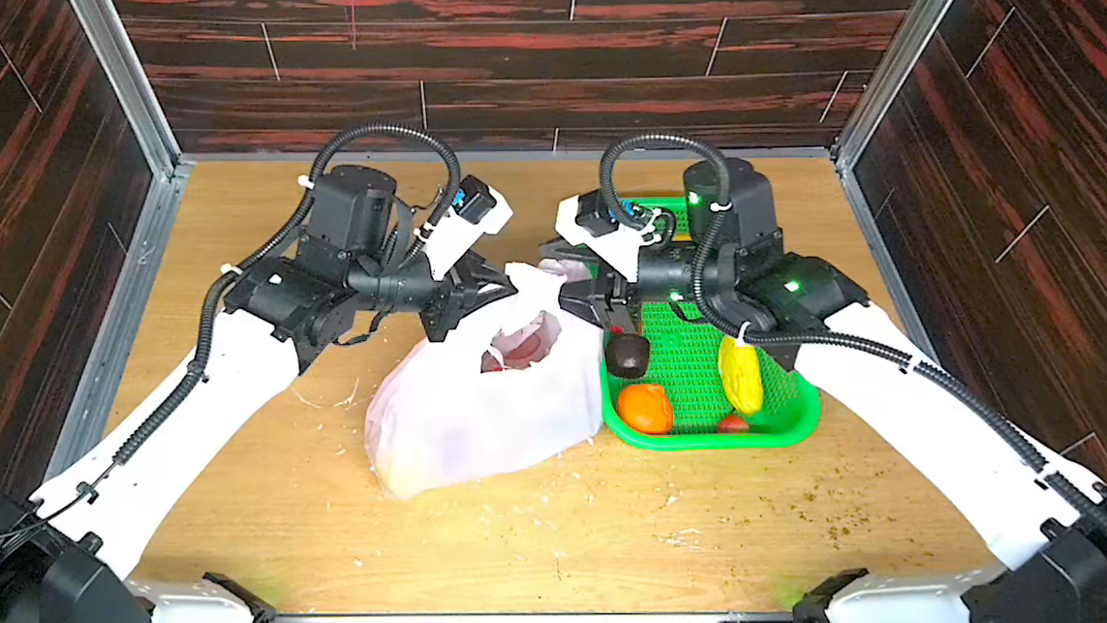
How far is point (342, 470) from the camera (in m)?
0.890
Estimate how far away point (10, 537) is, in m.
0.404
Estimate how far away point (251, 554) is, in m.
0.834
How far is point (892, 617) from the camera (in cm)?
57.3
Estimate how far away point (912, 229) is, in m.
1.077
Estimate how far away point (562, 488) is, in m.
0.874
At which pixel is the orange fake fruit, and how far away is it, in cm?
(646, 408), 86.7 cm
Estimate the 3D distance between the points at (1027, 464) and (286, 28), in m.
0.965
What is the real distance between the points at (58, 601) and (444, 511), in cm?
52.7
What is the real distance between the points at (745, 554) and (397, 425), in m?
0.443
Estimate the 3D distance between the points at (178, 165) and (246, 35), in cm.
31.6
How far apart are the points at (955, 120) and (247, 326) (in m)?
0.971
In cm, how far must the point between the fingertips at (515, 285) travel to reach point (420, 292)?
11.7
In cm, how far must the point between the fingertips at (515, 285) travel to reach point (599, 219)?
15.7
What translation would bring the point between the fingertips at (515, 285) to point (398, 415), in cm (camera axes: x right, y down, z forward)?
-12.0, 13.7, 2.5
